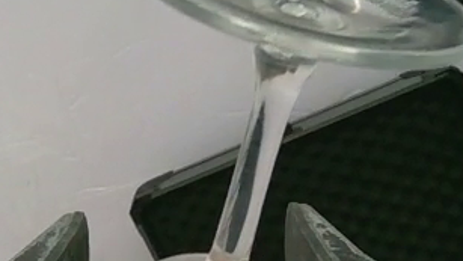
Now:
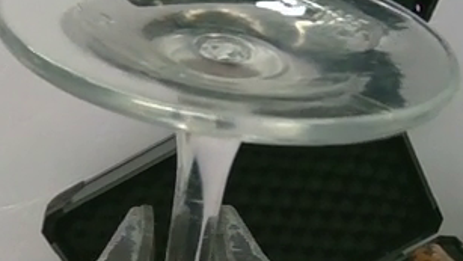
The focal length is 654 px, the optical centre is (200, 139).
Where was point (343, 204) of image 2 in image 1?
[420, 220]
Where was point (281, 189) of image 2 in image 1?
[359, 198]
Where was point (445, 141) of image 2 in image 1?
out of view
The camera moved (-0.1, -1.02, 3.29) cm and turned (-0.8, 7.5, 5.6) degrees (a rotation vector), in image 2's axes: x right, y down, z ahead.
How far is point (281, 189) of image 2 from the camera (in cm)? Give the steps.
Same point in image 1: (359, 198)
Lens distortion: small
Without the rotation = (359, 198) rotated by (0.8, -7.5, -5.6) degrees = (275, 176)
Shift in y = 176 - 189 = -13 px
Pixels from centre = 176 - 139 = 37 px
Depth = (focal length * move down - pixels from centre * move ahead) / shift = (654 * (-1.02) - 37 * 3.29) / (-13) = (-667.08 - 121.73) / (-13) = -788.81 / (-13) = 60.7 cm
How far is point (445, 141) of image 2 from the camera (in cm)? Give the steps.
Same point in image 1: out of view, so can't triangulate
Depth: about 66.0 cm
